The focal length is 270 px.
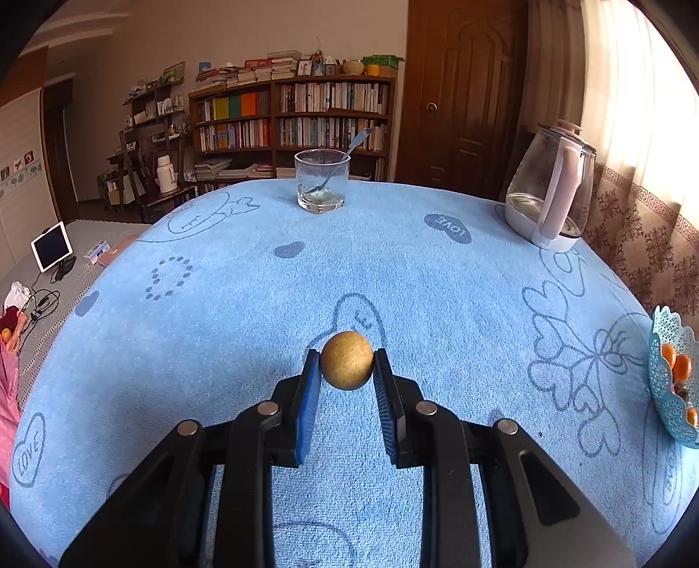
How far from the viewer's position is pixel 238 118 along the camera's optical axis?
1.631 m

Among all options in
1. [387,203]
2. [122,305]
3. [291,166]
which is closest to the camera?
[122,305]

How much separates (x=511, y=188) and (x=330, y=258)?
1.146ft

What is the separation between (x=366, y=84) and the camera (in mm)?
1354

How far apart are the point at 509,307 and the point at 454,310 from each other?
0.203 ft

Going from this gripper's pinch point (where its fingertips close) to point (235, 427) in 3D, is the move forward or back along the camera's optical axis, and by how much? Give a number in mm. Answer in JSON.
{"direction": "back", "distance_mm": 65}

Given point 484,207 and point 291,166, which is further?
point 291,166

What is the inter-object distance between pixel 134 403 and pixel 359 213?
0.331 meters

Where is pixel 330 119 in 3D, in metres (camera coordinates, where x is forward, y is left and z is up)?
(1.562, 0.115, 1.135)

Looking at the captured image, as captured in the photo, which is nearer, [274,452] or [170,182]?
[274,452]

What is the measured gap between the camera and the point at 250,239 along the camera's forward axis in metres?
0.285

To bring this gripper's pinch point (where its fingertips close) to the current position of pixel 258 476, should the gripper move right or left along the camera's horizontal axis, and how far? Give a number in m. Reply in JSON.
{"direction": "left", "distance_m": 0.021}

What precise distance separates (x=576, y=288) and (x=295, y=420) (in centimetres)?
36.2

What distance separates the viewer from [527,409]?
0.147 metres

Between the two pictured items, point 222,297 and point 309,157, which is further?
point 309,157

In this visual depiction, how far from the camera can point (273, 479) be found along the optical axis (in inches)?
4.50

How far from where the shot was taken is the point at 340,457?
0.128m

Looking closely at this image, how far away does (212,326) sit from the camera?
188 mm

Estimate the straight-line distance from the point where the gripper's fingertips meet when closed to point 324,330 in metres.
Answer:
0.070

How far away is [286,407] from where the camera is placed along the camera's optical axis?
80 mm

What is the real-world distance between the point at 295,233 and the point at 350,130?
1622mm

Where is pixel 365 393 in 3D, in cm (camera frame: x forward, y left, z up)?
(16.2, -1.1, -6.7)

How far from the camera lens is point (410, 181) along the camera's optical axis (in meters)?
1.859

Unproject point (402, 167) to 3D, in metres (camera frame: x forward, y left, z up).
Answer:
(1.806, -0.403, 0.878)

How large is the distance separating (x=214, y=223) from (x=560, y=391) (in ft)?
1.350

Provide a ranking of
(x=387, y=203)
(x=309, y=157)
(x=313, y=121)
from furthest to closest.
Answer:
(x=313, y=121)
(x=387, y=203)
(x=309, y=157)

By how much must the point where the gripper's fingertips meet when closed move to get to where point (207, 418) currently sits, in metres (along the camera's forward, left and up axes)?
(0.005, 0.086, -0.046)
